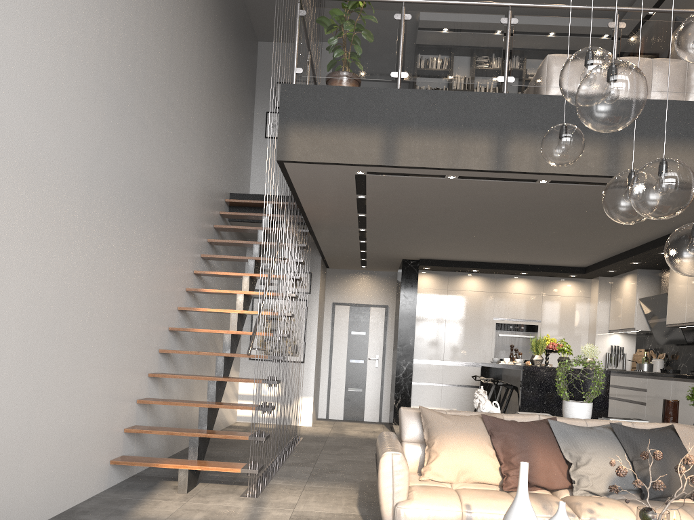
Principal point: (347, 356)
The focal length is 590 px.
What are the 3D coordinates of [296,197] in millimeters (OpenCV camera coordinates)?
(-486, -1535, 5716)

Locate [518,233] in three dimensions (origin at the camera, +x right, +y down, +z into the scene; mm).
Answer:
(1959, -1399, 6764)

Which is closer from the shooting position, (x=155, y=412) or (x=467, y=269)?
(x=155, y=412)

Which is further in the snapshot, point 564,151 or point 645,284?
point 645,284

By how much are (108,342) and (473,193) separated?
3.30m

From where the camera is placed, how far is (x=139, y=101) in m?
4.84

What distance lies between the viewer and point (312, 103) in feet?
15.1

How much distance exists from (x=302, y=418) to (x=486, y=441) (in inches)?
222

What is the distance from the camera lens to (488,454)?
150 inches

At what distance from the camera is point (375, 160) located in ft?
15.1

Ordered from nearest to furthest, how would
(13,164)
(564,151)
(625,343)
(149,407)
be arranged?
(564,151), (13,164), (149,407), (625,343)

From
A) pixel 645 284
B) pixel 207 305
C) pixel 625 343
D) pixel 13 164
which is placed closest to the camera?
pixel 13 164

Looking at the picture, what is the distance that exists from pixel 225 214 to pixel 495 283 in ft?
14.1

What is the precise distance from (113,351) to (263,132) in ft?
19.1

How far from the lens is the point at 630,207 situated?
101 inches

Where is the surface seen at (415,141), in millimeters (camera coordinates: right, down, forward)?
(527, -1668, 4592)

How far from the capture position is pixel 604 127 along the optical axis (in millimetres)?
2090

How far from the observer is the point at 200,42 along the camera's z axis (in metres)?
6.35

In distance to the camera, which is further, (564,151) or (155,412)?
(155,412)

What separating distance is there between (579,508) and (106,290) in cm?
357

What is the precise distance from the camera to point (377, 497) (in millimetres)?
4893

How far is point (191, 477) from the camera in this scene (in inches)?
187

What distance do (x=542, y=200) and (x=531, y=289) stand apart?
4.11m
